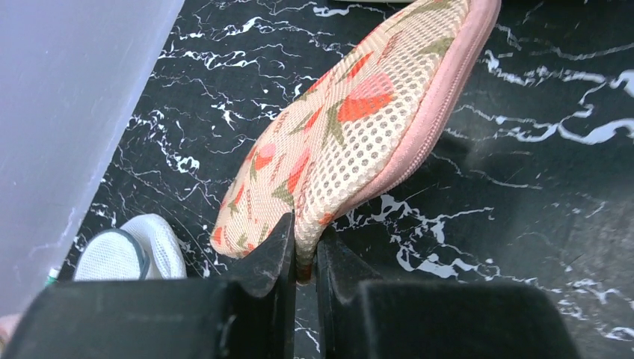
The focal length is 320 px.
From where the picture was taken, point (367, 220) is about 313 mm away.
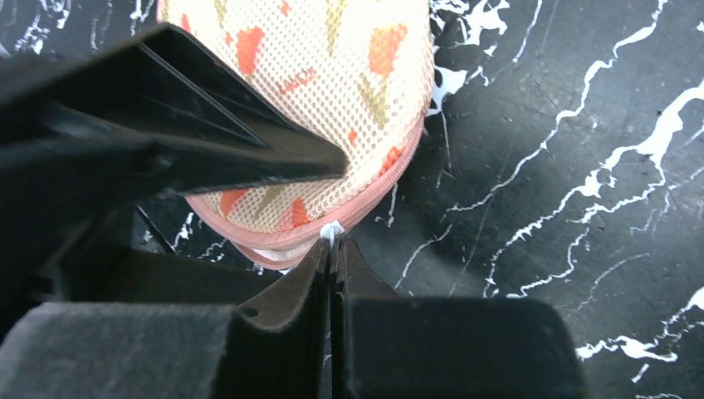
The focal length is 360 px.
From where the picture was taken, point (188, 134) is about 112 mm away.
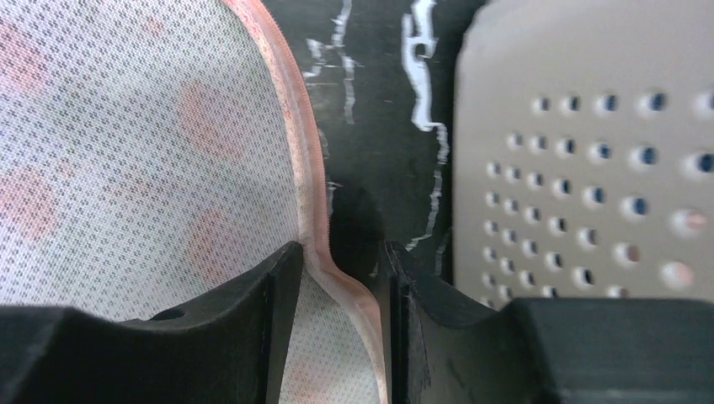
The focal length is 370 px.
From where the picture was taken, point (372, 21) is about 137 mm away.
